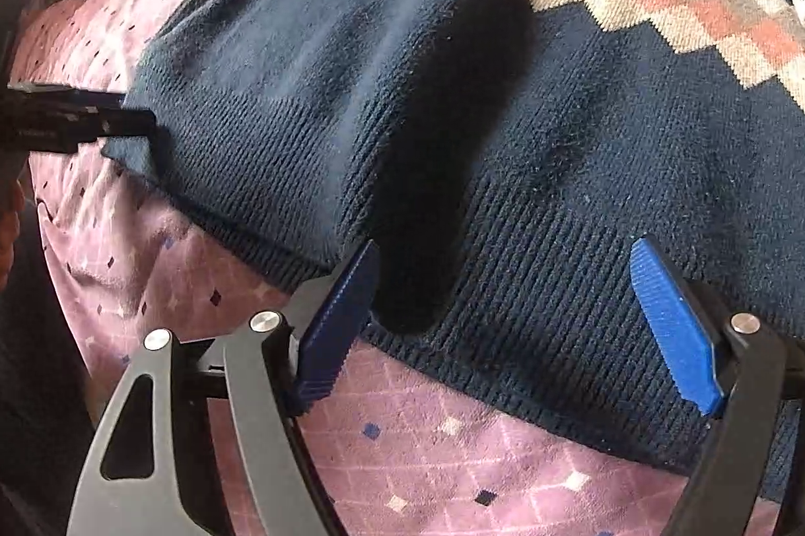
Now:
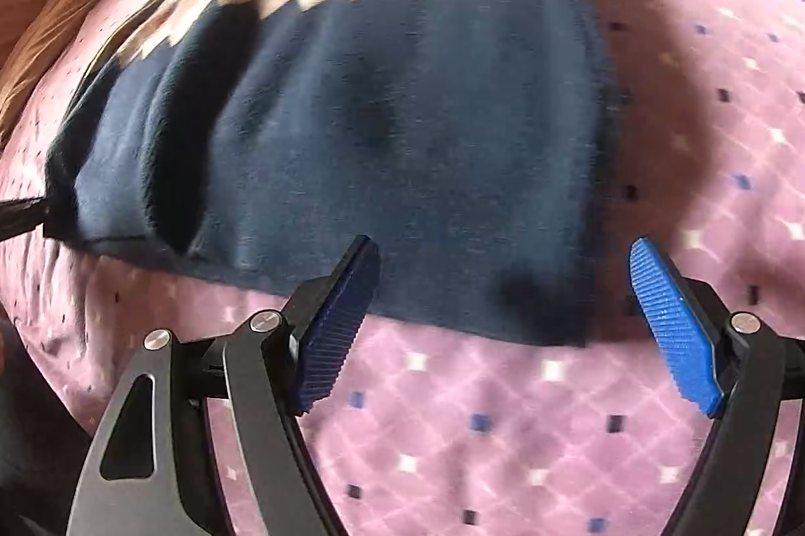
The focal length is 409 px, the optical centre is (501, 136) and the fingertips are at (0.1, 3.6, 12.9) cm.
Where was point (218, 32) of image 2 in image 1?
[479, 0]
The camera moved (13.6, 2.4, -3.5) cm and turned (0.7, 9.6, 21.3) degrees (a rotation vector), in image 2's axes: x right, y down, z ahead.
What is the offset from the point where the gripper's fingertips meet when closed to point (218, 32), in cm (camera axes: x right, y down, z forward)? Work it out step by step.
In image 1: (479, 0)
Lens distortion: too large to triangulate
Estimated depth ≈ 23.8 cm
Right of the camera ≈ -20.5 cm
Down from the camera ≈ -7.6 cm
From the fingertips = (right, down, depth) - fingertips = (-20.5, -7.6, 23.8) - (0.1, 3.6, 12.9) = (-20.6, -11.2, 10.9) cm
Between the fingers? no
